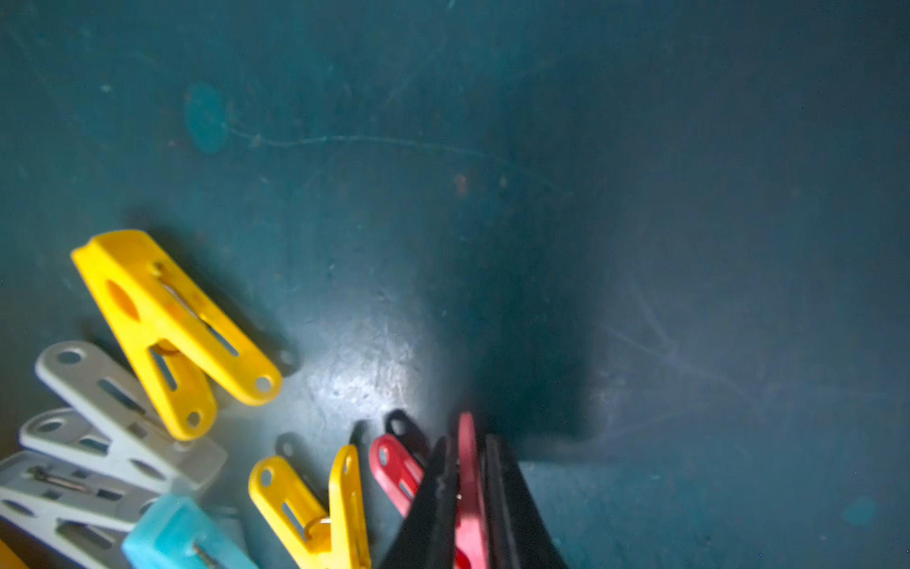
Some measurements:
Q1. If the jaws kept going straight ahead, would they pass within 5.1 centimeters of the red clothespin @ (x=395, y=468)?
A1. yes

